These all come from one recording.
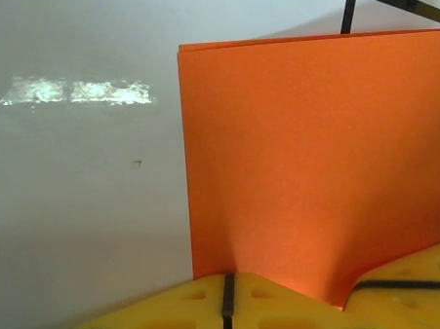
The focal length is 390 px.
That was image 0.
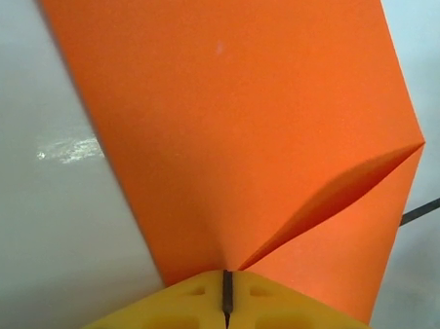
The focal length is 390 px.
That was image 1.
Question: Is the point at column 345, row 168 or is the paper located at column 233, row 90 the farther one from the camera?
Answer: The point at column 345, row 168.

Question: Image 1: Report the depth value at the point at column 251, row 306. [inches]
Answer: About 2.9 inches.

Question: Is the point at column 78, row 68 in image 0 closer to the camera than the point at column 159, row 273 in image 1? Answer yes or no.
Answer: Yes.

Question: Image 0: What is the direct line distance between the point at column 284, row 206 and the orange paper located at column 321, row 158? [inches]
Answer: About 0.6 inches.

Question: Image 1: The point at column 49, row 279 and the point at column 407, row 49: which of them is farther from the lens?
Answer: The point at column 407, row 49.

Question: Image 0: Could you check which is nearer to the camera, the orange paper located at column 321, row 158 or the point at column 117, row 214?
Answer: The point at column 117, row 214.

